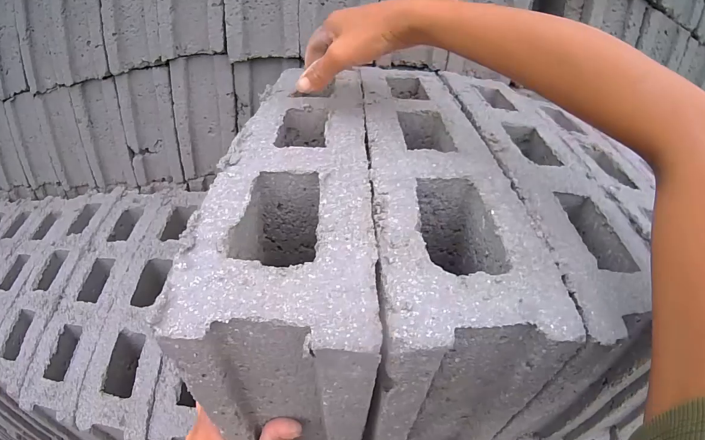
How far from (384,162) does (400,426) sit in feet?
0.553

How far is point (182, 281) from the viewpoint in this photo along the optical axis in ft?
0.492

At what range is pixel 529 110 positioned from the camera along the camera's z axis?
0.371m

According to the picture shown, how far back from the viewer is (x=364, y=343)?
0.444 feet

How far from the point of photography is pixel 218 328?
14.2 centimetres

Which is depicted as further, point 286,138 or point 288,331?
point 286,138

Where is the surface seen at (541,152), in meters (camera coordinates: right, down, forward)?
(0.178, -0.069, 0.319)

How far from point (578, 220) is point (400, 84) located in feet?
0.864

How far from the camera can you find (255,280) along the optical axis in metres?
0.155

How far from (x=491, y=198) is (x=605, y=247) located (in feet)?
0.325

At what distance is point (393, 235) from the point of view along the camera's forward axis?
18.7 cm

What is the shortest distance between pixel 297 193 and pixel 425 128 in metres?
0.157

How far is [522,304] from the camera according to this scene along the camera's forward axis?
6.06 inches

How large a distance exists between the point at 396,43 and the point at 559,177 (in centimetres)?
16.0

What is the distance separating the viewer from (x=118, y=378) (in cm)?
33.4

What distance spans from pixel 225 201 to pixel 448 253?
0.551 feet

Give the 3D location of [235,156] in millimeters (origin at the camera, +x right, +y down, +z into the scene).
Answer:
(-80, -45, 243)

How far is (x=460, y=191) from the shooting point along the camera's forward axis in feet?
0.793

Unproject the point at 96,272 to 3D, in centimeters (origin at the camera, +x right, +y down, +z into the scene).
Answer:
(-36.6, 6.2, 43.1)
